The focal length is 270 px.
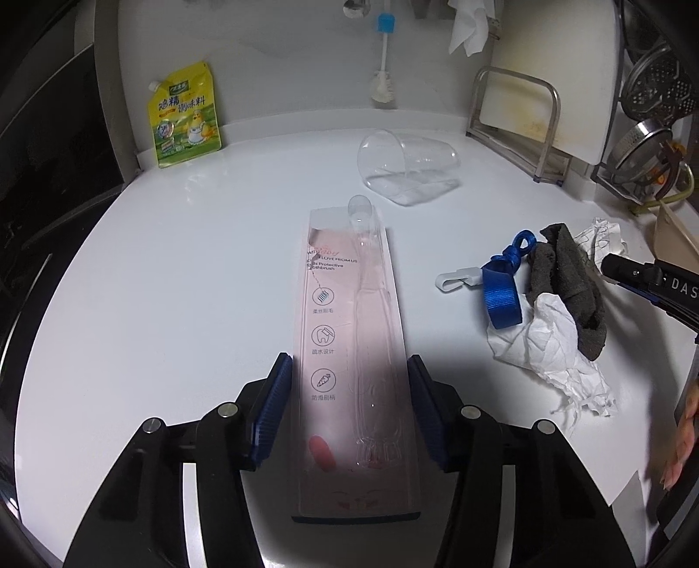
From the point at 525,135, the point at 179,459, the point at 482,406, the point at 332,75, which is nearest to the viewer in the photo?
the point at 179,459

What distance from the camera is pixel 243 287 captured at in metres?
0.167

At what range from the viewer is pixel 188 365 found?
0.419 feet

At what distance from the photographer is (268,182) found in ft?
0.886

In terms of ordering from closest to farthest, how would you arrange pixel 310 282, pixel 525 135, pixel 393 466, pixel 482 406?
pixel 393 466
pixel 482 406
pixel 310 282
pixel 525 135

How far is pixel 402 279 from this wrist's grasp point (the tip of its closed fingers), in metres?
0.070

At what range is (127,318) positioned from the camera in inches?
5.74

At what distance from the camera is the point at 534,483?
0.044 meters

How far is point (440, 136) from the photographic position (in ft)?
1.389

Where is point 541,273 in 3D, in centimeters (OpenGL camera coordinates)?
(11.9, 1.2, -13.5)

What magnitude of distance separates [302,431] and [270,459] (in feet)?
0.069

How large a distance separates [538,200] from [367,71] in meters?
0.350

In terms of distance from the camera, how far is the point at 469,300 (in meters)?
0.162

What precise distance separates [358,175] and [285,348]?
21.9 cm

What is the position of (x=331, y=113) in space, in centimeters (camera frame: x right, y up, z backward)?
(-3.2, 31.7, -39.9)

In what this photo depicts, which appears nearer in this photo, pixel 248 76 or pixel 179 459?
pixel 179 459

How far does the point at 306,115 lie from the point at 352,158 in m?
0.175

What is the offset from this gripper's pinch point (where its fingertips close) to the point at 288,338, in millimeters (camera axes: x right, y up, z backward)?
(-33, 9, -12)

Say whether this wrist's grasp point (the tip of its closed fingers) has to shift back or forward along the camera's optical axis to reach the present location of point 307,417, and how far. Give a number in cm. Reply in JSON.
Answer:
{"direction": "back", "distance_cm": 2.4}

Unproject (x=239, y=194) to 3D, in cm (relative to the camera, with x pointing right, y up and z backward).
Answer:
(-11.7, 10.5, -25.5)

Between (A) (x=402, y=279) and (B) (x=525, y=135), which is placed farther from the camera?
(B) (x=525, y=135)

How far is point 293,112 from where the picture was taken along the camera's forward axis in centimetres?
38.5

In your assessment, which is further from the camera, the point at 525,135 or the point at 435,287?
the point at 525,135

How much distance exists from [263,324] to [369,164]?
24.5 cm

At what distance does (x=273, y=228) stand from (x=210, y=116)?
32.0 centimetres

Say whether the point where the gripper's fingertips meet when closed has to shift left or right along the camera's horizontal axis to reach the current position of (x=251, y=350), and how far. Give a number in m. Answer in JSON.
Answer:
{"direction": "left", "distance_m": 0.053}

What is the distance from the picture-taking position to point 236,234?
206mm
